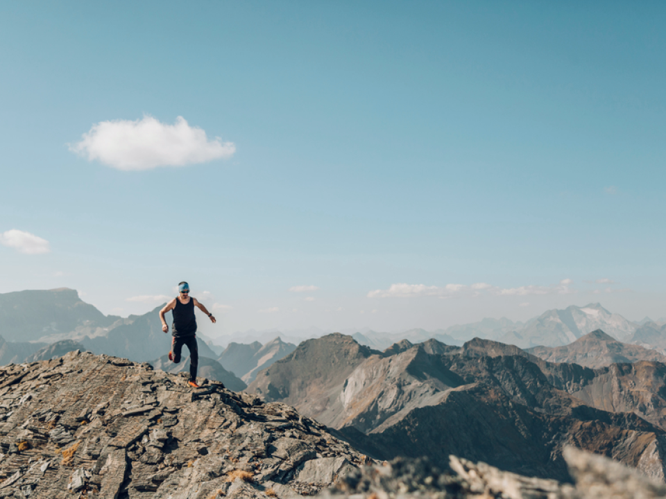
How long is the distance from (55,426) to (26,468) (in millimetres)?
1989

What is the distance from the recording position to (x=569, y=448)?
4109mm

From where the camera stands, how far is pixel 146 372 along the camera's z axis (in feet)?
62.4

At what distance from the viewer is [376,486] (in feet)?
15.8

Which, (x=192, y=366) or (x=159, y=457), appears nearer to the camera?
(x=159, y=457)

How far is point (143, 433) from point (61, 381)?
265 inches

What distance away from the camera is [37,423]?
50.0 feet

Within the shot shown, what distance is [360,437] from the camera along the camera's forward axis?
6931 cm

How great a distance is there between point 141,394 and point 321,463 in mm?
8897

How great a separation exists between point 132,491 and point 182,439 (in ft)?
7.29

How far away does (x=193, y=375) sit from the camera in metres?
16.7

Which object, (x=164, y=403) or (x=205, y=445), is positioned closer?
(x=205, y=445)

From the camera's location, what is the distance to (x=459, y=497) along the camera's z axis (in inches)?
177

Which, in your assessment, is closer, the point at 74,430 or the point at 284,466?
the point at 284,466

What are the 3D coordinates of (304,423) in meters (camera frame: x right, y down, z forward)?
(-1.29, 8.00, 17.84)

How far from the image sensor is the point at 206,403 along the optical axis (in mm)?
15805

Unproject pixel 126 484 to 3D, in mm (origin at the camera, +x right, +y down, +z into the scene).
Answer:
(-6571, 7476, 12344)

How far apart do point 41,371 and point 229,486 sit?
15.1 meters

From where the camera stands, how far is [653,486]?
3709 mm

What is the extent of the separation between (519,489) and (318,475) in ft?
28.9

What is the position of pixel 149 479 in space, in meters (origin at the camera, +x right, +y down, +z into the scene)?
(-5.83, 7.30, 12.31)
